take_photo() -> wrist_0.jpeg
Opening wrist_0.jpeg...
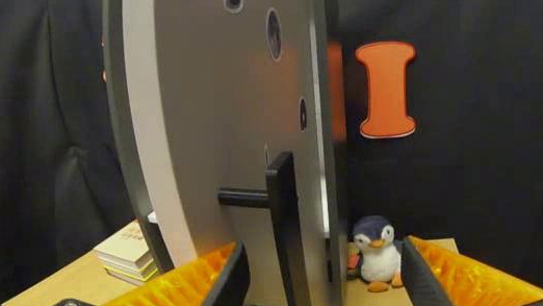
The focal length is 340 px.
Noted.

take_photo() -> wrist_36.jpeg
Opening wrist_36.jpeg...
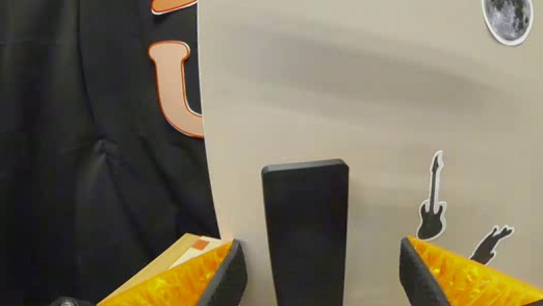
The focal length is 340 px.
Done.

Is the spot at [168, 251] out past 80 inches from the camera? No.
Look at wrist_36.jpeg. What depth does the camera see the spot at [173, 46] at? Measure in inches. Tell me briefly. Seen from the camera, the spot at [173, 46] lies at a depth of 33.1 inches.
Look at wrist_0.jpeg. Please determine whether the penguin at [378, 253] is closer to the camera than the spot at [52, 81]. Yes.
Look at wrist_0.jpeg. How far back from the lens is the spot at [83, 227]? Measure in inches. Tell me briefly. The z-distance from the camera to the spot at [83, 227] is 47.4 inches.
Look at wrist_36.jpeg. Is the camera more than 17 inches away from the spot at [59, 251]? Yes.
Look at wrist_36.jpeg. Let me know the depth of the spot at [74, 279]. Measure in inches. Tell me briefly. The spot at [74, 279] appears at a camera distance of 34.7 inches.
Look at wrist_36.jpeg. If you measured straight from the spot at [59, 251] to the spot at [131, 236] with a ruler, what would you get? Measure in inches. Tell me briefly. The spot at [59, 251] and the spot at [131, 236] are 10.5 inches apart.
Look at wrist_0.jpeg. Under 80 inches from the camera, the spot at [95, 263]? Yes.
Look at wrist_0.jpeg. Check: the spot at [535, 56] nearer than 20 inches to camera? No.
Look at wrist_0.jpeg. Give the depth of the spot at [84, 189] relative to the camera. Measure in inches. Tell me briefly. The spot at [84, 189] is at a depth of 48.4 inches.
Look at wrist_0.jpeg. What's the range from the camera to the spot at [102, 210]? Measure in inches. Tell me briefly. From the lens, the spot at [102, 210] is about 50.3 inches away.
